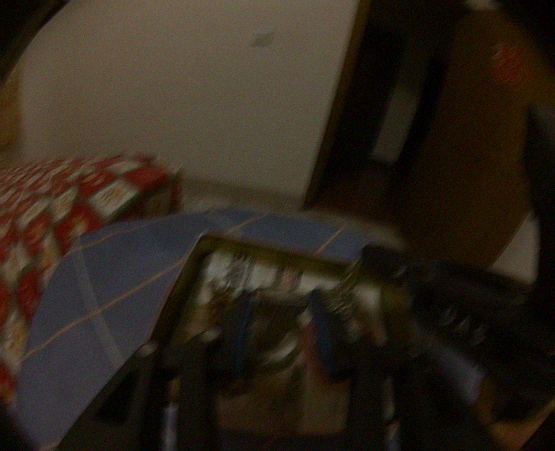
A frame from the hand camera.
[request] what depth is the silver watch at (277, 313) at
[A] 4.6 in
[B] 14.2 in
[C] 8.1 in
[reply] [A]
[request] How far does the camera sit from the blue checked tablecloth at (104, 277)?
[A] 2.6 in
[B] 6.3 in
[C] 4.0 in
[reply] [B]
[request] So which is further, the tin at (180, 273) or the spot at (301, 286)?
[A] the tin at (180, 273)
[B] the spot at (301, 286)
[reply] [B]
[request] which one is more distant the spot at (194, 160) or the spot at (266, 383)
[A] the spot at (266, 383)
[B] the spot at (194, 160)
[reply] [B]
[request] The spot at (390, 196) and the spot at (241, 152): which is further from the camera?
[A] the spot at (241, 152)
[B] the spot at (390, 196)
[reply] [B]
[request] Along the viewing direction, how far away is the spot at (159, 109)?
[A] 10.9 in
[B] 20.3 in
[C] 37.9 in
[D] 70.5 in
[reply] [C]
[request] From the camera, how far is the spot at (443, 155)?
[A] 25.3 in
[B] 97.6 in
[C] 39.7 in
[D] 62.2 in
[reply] [C]
